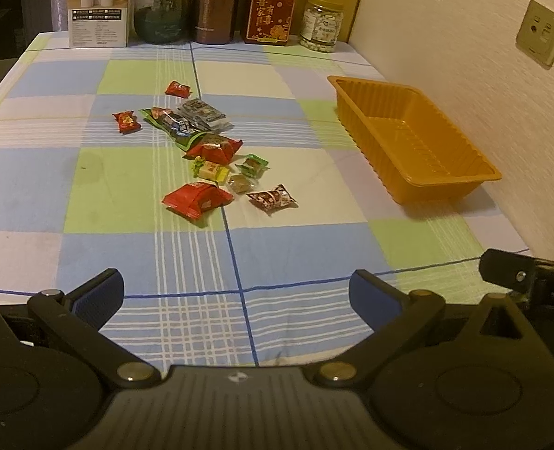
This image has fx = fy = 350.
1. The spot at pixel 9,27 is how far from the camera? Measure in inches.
23.8 inches or so.
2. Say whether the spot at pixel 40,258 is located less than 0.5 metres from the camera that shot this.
yes
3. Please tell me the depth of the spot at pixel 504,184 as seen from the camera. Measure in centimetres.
Approximately 50.5 centimetres.
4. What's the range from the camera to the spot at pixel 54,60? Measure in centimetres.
It's 53.1 centimetres away.
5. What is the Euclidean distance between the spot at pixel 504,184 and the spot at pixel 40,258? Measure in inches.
About 26.5 inches, straight-line.
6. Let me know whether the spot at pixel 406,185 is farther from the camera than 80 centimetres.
no
